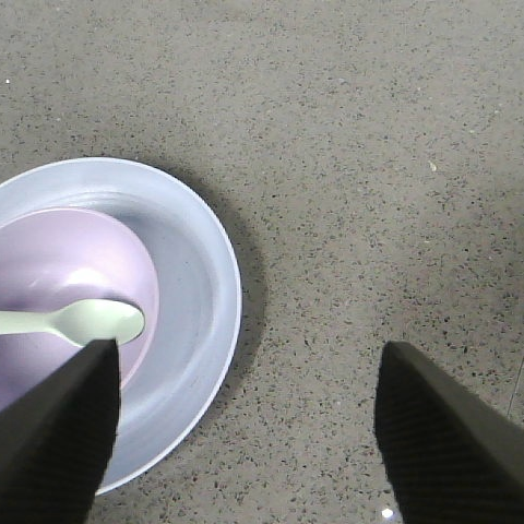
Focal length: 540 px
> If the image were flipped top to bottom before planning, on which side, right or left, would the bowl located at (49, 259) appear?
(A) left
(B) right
(A) left
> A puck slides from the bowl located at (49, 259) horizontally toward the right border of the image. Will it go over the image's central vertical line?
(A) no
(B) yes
(B) yes
